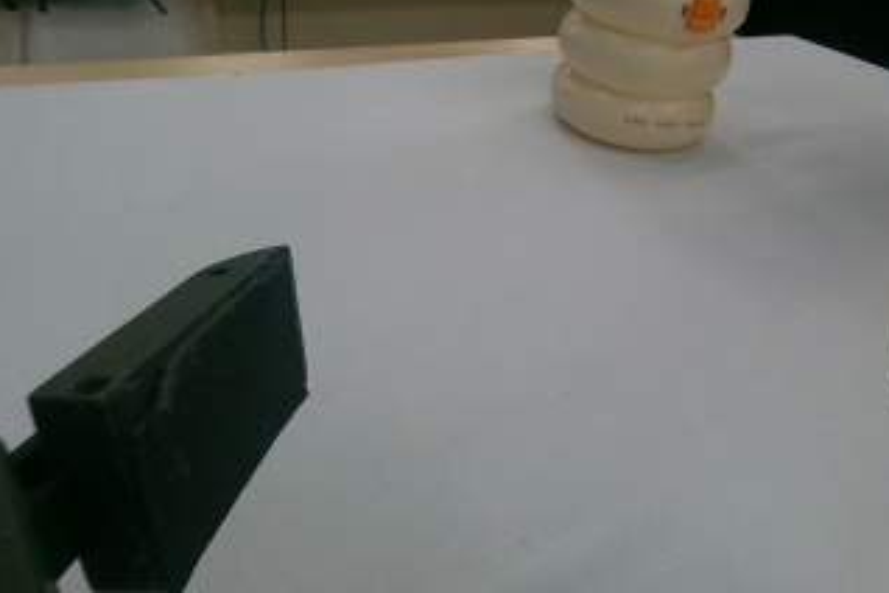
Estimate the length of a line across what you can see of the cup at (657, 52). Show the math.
True size ≈ 9.7 cm
Endpoints: (561, 28), (726, 69)
Size in pixels = √((726 - 561)² + (69 - 28)²) = 170 px
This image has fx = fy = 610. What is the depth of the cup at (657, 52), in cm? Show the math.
Distance = focal length · true size / size in pixels = 610 · 9.7 / 170 = 34.8 cm
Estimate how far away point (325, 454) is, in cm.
16.4
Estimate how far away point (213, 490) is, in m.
0.07
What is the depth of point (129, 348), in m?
0.06
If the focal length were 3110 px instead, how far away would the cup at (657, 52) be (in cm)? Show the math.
Distance = focal length · true size / size in pixels = 3110 · 9.7 / 170 = 177.5 cm
